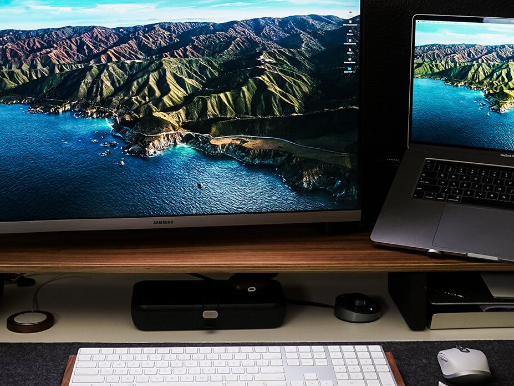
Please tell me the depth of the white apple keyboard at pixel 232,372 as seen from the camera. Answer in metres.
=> 1.67 m.
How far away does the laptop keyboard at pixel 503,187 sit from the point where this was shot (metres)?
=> 1.97 m.
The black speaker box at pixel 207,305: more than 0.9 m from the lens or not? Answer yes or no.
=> Yes.
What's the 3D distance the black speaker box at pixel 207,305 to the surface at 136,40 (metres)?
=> 0.41 m.
